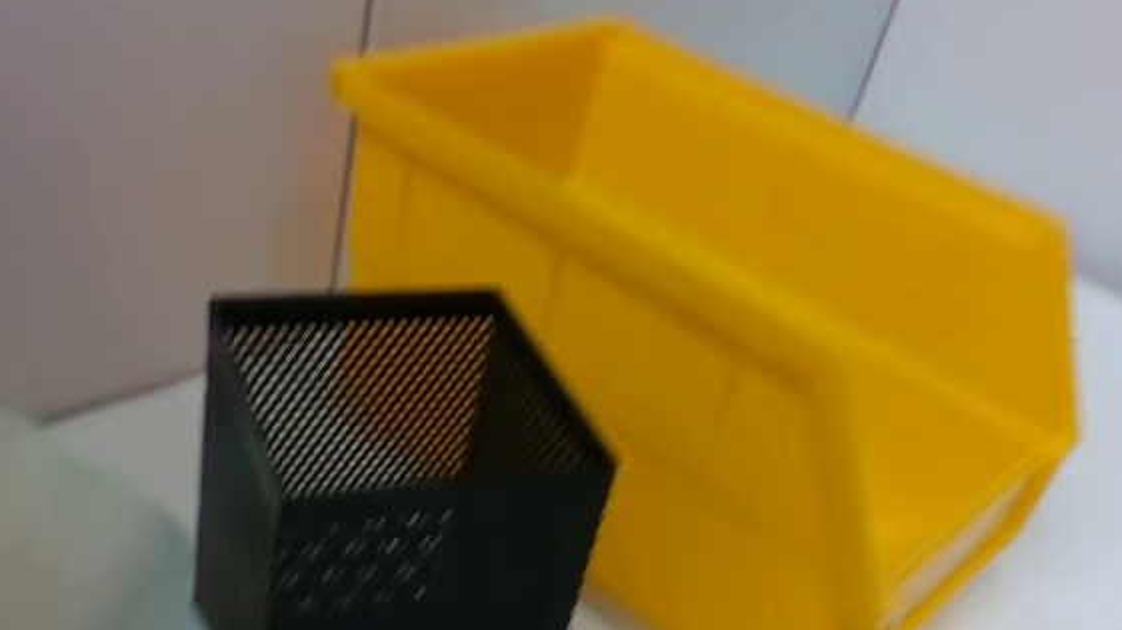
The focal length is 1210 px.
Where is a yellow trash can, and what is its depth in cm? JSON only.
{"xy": [765, 363], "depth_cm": 30.1}
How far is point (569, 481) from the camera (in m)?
0.245
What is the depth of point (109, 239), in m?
0.377
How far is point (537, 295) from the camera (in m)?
0.349
